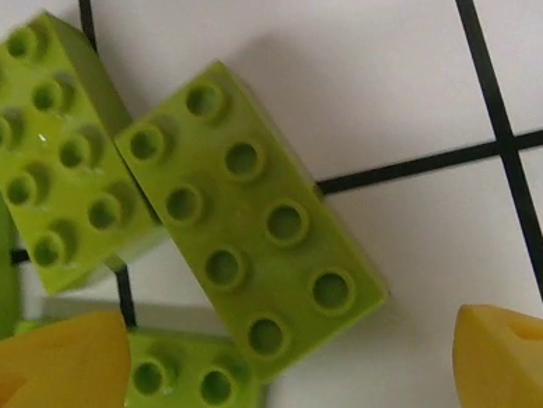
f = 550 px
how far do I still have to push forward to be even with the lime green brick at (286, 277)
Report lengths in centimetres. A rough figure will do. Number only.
2

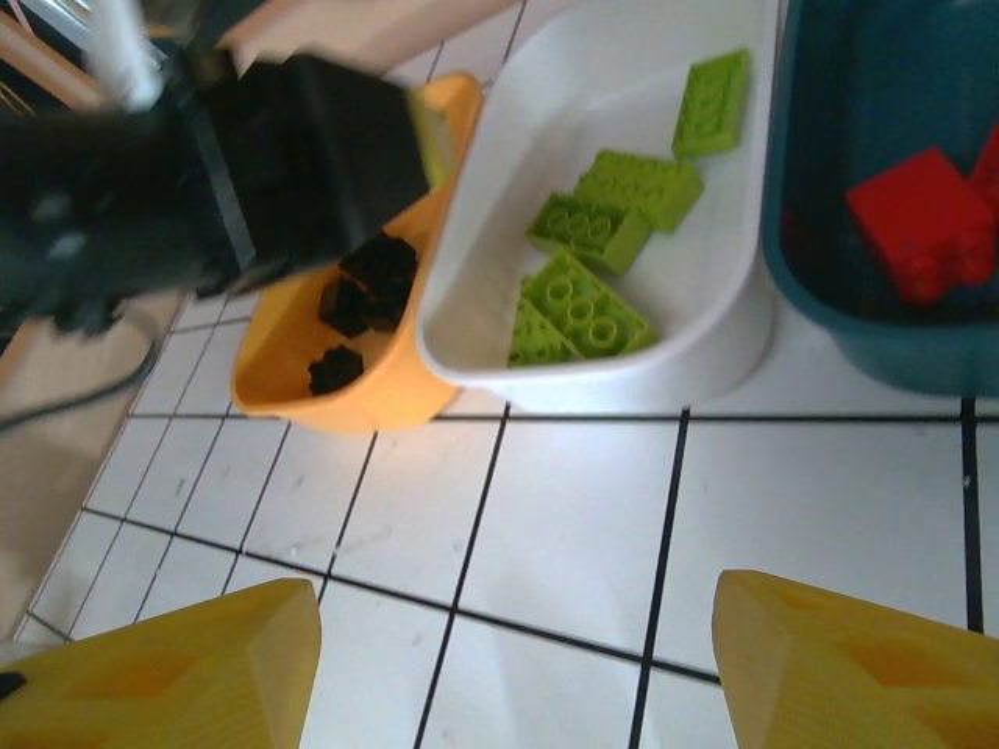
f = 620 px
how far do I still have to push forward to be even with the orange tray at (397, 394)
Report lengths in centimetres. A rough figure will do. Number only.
22

